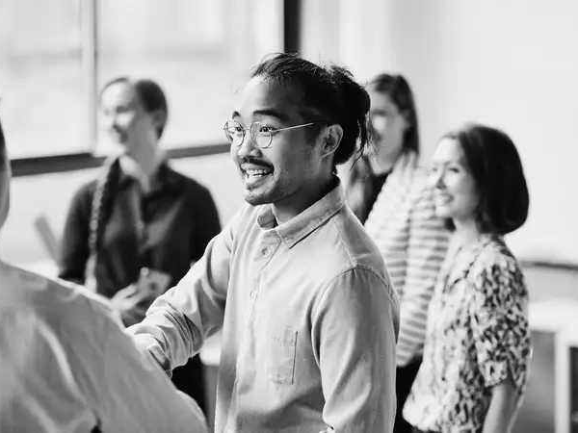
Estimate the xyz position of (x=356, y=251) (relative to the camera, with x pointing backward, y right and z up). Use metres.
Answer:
(-1.57, 0.10, -0.05)

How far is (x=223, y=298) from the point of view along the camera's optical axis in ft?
5.94

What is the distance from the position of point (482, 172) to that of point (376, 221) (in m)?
0.50

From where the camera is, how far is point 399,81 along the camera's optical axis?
3229 mm

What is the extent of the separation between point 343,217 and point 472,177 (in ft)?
3.05

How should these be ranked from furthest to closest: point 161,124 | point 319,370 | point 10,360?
point 161,124 → point 319,370 → point 10,360

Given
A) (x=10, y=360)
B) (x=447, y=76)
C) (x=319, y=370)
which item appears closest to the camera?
(x=10, y=360)

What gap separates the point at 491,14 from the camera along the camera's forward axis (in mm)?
4554

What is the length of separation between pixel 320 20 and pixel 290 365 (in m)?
3.59

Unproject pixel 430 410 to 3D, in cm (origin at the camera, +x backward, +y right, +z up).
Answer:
(-238, 32, -44)

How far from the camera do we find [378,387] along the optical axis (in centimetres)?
149

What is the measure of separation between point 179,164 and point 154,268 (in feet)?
5.09

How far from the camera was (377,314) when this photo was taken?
1.52 metres

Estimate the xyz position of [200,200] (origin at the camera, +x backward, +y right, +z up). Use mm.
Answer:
(-2973, -252, 45)

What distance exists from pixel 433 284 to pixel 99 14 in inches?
75.5

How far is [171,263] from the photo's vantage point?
2.94 m

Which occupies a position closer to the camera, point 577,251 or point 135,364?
point 135,364

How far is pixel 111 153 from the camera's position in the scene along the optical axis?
4.06 metres

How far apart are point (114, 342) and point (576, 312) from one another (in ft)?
9.74

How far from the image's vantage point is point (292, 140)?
5.37 ft

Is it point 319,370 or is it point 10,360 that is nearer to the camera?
point 10,360

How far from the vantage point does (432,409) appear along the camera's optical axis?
2.37 metres
